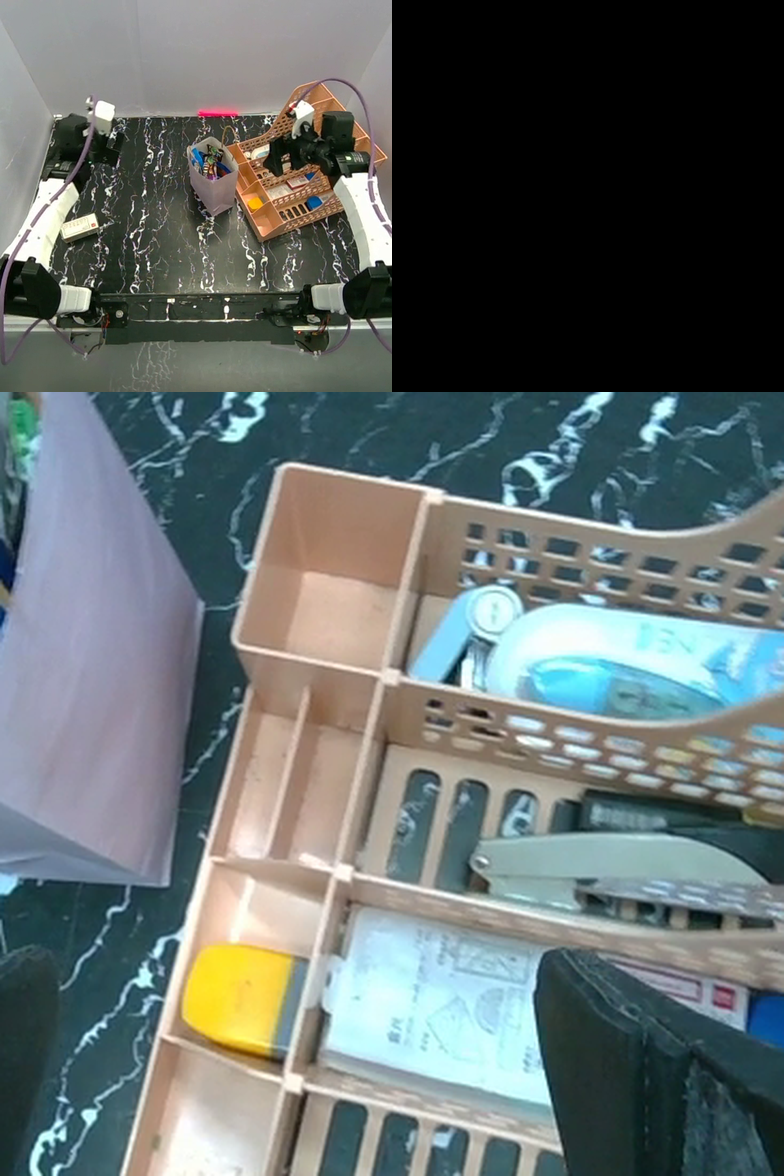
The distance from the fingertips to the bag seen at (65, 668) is 153 mm.
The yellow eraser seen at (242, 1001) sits 205 mm from the gripper's fingertips.
